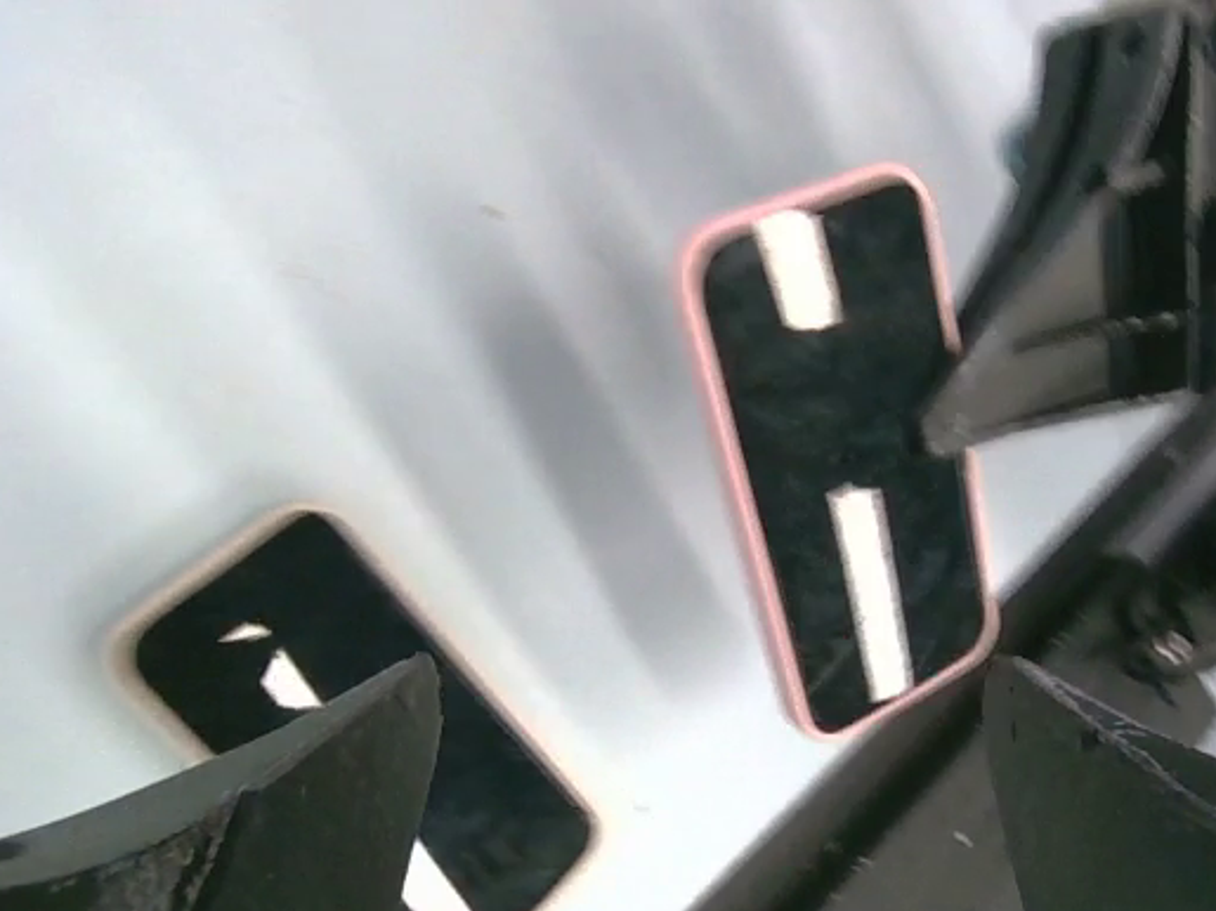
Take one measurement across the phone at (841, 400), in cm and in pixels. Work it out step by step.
True span ~ 14.9 cm
Endpoints: (794, 192), (910, 700)
Apparent span = sqrt((910 - 794)**2 + (700 - 192)**2) = 521 px
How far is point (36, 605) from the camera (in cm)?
24.3
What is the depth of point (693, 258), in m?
0.215
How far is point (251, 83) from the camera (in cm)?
27.8
